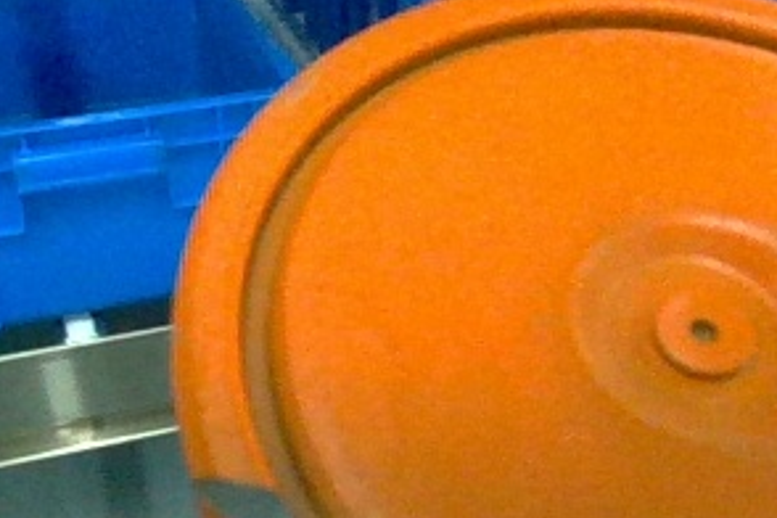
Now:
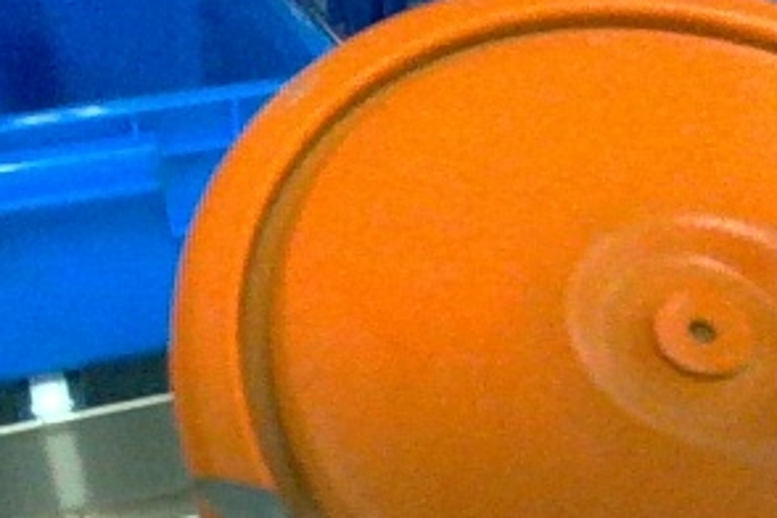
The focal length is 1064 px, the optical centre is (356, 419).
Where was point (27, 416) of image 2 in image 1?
[63, 342]
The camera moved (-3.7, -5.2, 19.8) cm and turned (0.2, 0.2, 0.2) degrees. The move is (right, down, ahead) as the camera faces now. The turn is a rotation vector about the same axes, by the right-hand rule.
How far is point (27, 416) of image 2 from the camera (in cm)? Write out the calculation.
Match in image 1: (63, 342)
Lens distortion: small
Corrected for the turn = (63, 342) rotated by (-0.2, -0.2, -0.2) degrees = (59, 347)
Disparity in y = 347 - 416 = -69 px
Pixels from centre = 347 - 419 = -72 px
Depth = (focal length * move down - pixels from centre * move ahead) / disparity = (1064 * (-5.2) - (-72) * 19.8) / (-69) = (-5532.8 - (-1425.6)) / (-69) = -4107.2 / (-69) = 59.5 cm
